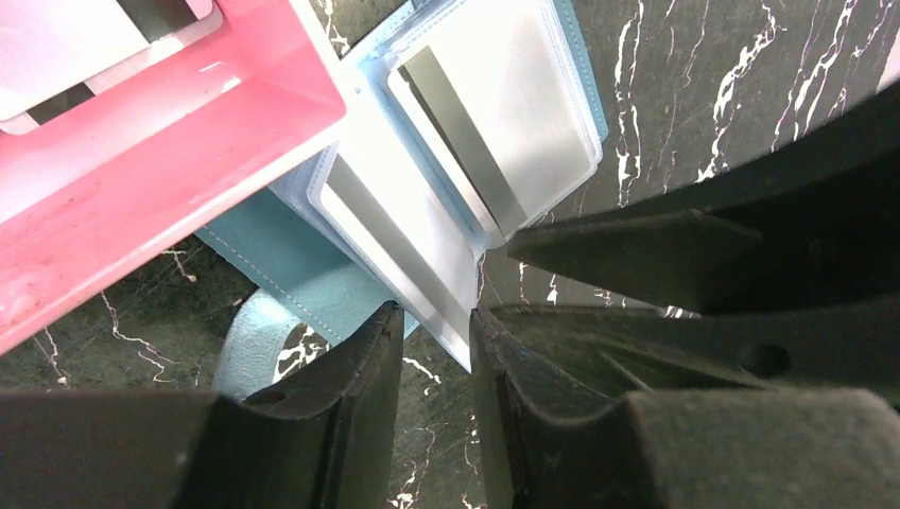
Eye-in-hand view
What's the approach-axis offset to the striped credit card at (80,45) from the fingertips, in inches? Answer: Estimated 0.6in.
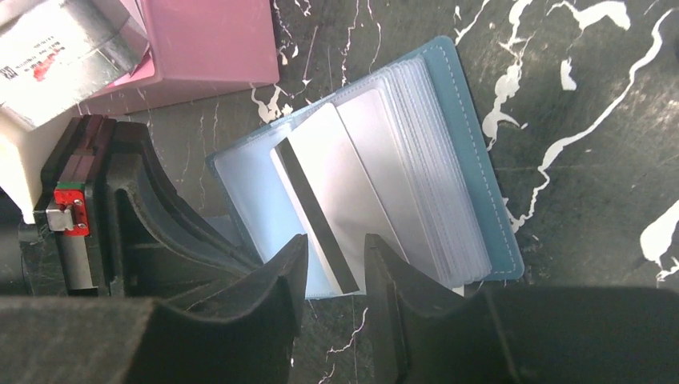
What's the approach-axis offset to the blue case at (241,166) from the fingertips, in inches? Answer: Estimated 2.5in.
